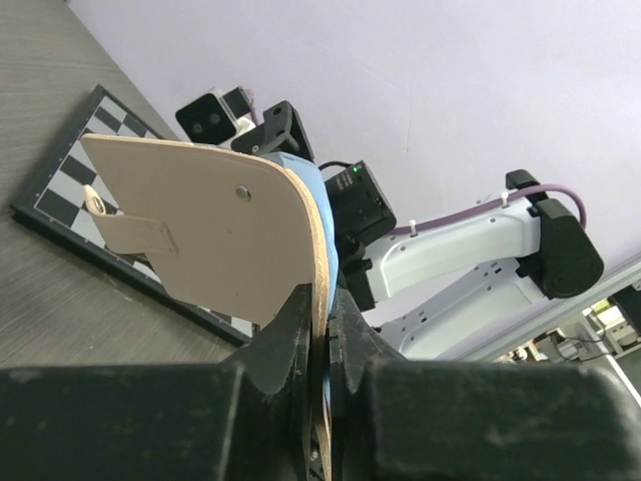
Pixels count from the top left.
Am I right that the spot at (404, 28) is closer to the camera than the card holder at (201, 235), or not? No.
